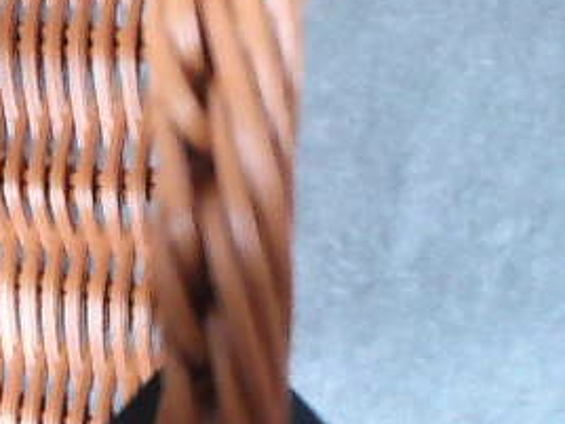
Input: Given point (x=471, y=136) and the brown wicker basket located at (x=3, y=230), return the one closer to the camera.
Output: The brown wicker basket located at (x=3, y=230)
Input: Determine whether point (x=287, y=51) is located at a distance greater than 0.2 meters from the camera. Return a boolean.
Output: False
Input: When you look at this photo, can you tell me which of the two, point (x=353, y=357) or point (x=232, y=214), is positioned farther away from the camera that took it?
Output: Point (x=353, y=357)
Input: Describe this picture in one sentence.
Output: A close-up of a brown wicker basket with a braided rim, next to a plain grey surface, with a bit of something black at the bottom edge.
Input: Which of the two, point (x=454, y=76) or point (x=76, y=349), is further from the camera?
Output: Point (x=454, y=76)
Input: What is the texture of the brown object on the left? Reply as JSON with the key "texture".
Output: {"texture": "woven"}
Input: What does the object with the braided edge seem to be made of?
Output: Wicker or something like it
